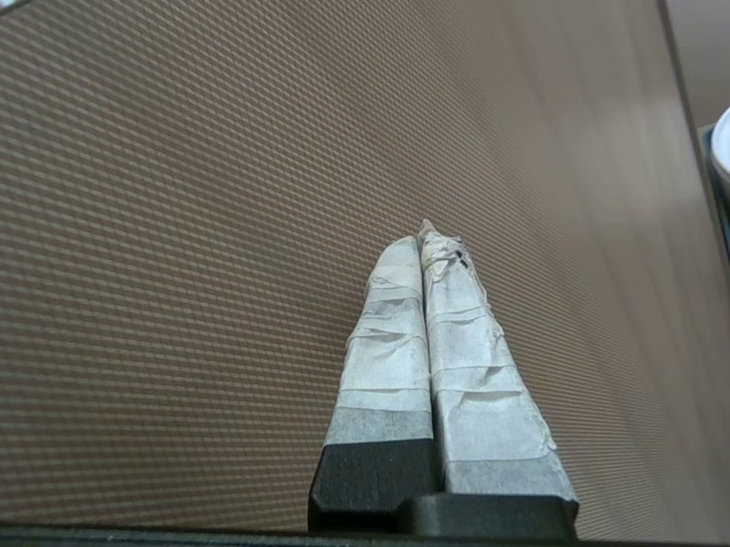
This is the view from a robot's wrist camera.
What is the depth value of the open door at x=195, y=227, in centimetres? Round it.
Its depth is about 13 cm.
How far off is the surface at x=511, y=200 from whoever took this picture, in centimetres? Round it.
About 21 cm.
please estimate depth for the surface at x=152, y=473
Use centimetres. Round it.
The camera is 12 cm from the surface at x=152, y=473.
